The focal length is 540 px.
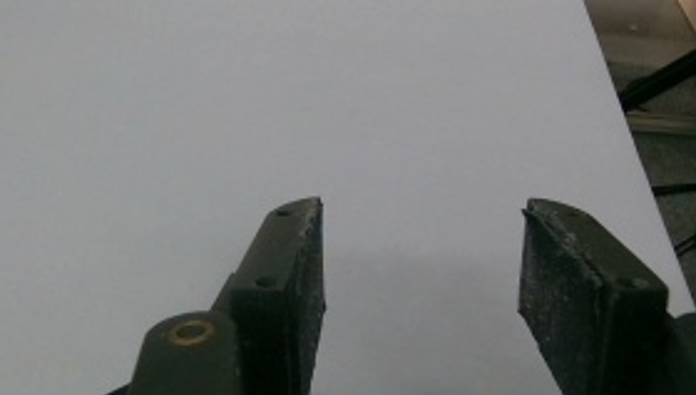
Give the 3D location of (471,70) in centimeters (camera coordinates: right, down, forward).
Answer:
(5.3, -5.5, 23.3)

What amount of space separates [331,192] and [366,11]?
0.133 m

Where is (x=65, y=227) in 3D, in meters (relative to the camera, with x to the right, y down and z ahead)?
(-0.088, 0.009, 0.174)

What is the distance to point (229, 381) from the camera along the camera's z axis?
0.197 ft

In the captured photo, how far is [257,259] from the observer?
3.23 inches

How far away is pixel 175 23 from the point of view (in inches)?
10.77

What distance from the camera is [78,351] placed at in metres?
0.142

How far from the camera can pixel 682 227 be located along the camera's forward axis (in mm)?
1086

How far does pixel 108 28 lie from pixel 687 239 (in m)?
1.145

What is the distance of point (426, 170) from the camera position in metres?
0.187

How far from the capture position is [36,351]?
14.2cm

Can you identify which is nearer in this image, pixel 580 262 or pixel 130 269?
pixel 580 262

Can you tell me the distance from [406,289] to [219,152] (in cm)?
8.9

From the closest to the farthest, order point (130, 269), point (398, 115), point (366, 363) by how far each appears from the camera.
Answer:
point (366, 363)
point (130, 269)
point (398, 115)

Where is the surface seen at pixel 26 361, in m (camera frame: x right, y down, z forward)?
(-0.082, 0.042, 0.141)

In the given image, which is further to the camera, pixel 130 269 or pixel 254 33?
pixel 254 33

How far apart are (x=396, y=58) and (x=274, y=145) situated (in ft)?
0.252

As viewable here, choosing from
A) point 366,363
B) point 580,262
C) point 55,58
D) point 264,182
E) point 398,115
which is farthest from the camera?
point 55,58

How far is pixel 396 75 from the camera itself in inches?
9.09

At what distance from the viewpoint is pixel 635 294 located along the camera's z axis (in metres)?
0.069

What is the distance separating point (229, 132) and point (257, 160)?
0.79 inches

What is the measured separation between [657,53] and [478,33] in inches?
64.84

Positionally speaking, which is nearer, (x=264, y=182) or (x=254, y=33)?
(x=264, y=182)
